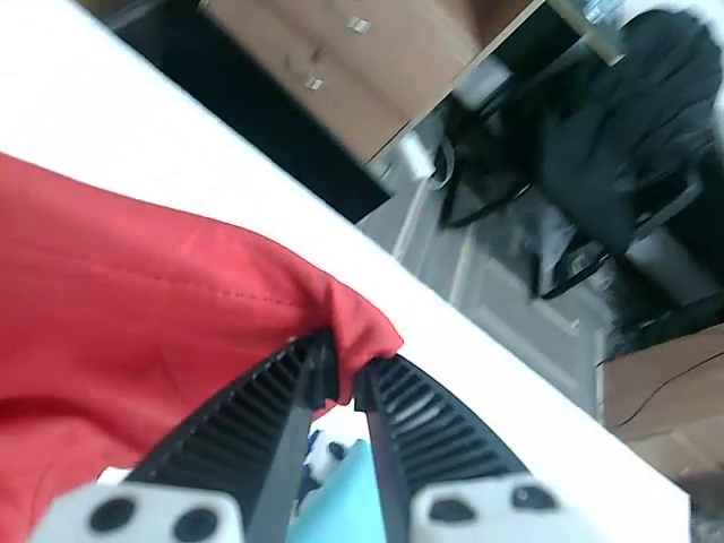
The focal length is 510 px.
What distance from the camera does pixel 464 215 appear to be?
6.405 ft

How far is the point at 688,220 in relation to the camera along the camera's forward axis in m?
1.799

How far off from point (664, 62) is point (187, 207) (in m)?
1.625

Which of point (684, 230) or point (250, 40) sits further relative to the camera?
point (684, 230)

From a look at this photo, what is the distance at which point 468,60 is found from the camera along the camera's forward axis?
1.182 meters

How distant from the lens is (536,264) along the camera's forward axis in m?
2.099

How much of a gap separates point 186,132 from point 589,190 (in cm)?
149.8

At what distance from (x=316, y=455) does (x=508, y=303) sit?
1701mm

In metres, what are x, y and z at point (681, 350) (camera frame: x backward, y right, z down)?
(-1.840, 1.163, 0.304)

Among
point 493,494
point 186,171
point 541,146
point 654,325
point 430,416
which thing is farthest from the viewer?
point 654,325

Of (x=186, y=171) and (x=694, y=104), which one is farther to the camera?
(x=694, y=104)

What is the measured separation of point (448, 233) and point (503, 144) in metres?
0.396

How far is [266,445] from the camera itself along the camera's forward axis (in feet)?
0.301

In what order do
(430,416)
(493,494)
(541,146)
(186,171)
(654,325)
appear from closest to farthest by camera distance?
(493,494)
(430,416)
(186,171)
(541,146)
(654,325)

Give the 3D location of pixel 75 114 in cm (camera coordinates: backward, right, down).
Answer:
(-32.9, -17.9, -9.6)

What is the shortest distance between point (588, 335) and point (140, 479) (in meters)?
2.236

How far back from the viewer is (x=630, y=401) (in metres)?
1.862

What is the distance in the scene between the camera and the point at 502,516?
0.073m

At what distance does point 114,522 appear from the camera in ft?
0.237

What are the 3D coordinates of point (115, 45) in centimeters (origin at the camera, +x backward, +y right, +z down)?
(-36.9, -17.2, -15.7)

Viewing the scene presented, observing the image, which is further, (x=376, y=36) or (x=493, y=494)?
(x=376, y=36)

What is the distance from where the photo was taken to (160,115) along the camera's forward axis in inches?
14.37

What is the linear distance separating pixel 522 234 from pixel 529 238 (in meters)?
0.047
